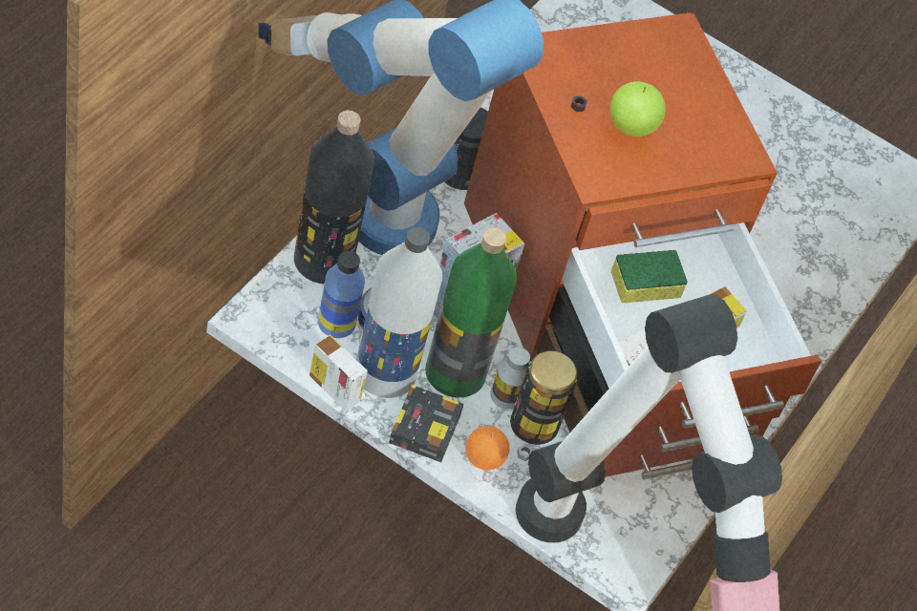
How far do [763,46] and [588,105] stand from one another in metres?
1.959

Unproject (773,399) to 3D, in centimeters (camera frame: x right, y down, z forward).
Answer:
(41.1, 12.3, 259.3)

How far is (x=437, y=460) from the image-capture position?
107.10 inches

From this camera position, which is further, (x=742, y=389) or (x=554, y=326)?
(x=554, y=326)

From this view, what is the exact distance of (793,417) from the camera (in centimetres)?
392.1

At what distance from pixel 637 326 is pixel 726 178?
0.765ft

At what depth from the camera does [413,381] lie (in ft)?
9.098

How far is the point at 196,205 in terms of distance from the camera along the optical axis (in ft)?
10.384

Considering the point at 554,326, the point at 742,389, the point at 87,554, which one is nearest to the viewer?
the point at 742,389

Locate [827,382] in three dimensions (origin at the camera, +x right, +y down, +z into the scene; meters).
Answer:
(0.741, 0.154, 3.987)

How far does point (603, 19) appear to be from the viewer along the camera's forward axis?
3.286 meters

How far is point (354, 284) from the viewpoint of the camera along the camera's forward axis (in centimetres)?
273.2

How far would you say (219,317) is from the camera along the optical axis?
2.805m

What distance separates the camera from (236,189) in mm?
3273

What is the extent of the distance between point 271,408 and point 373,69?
45.42 inches

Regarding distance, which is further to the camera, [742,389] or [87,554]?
[87,554]

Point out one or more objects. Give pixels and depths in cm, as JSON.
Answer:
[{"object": "box", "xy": [338, 372], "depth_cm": 270.2}, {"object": "bottle", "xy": [510, 378], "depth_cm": 273.7}]

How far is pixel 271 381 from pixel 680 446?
4.292 ft
